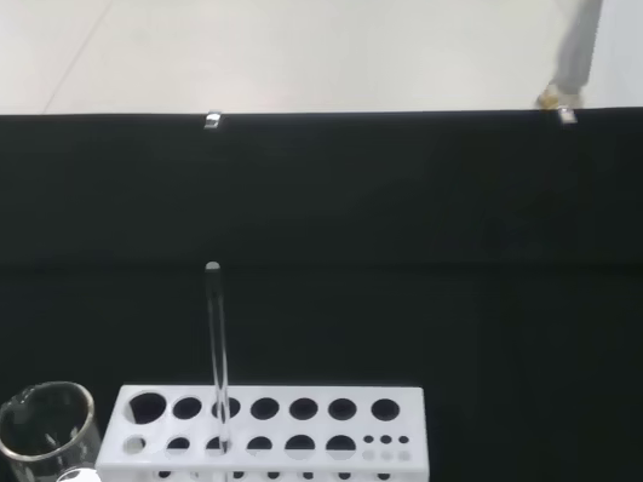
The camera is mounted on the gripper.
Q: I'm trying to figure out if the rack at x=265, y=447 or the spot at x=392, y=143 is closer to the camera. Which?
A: That would be the rack at x=265, y=447.
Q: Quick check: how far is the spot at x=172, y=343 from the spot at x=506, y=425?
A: Around 32.0 cm.
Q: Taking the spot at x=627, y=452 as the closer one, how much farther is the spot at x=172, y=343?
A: By about 11.1 cm.
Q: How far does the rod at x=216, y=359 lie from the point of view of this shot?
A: 48.2 cm or so.
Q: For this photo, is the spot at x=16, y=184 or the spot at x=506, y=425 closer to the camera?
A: The spot at x=506, y=425 is closer.
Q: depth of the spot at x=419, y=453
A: 51.1 cm.
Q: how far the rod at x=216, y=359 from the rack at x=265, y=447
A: About 9.1 cm, straight-line.
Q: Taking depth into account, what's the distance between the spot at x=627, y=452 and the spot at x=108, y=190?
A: Just about 65.0 cm.
